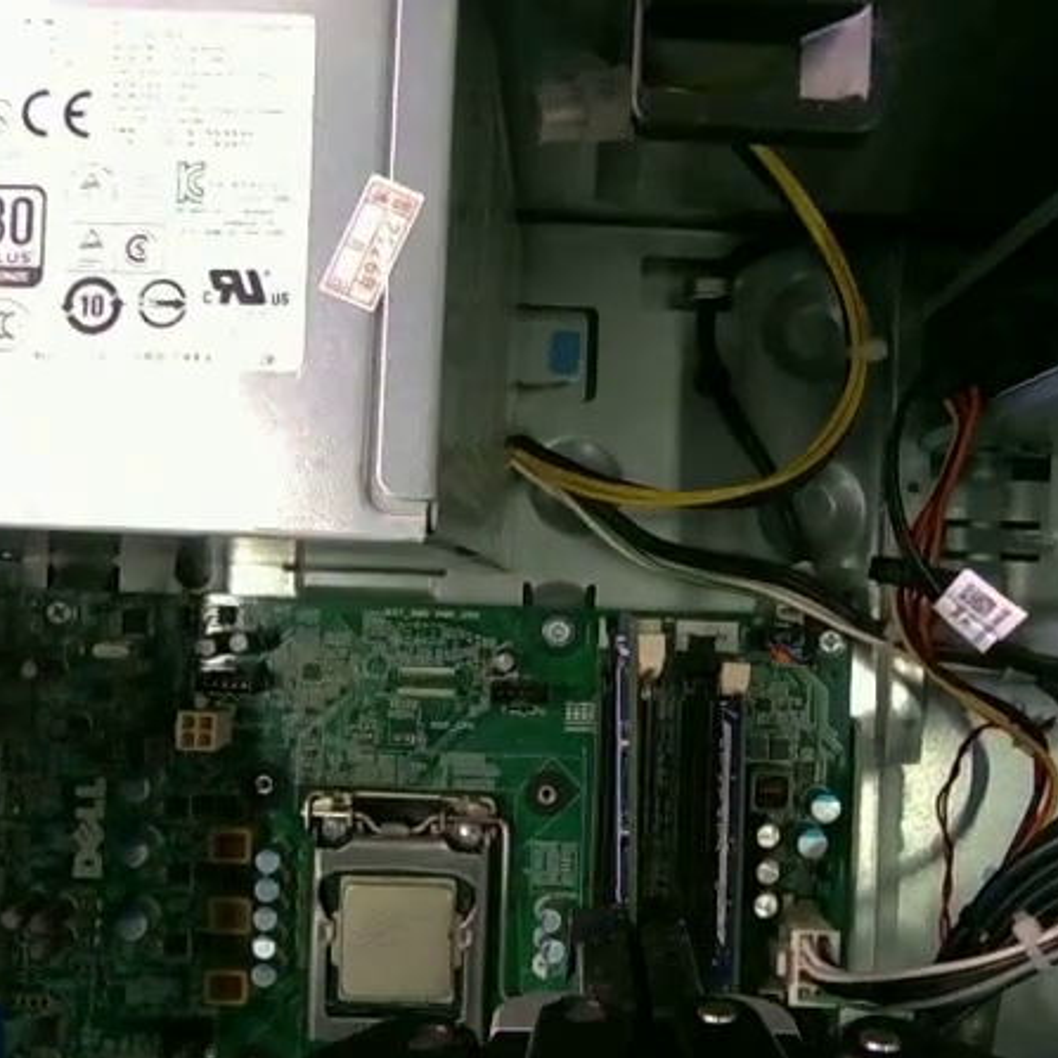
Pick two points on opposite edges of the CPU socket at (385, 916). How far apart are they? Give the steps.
True span ≈ 4.7 cm
Edges: (314, 917), (499, 915)
Apparent span = √((499 - 314)² + (917 - 915)²) = 185 px
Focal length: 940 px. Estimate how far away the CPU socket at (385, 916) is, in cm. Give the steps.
Distance from the camera = focal length · true span / apparent span = 940 · 4.7 / 185 = 23.9 cm
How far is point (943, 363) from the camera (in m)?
0.241
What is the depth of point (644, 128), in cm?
11.5
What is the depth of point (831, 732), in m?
0.249
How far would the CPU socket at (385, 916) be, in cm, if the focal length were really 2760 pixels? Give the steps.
Distance from the camera = focal length · true span / apparent span = 2760 · 4.7 / 185 = 70.1 cm
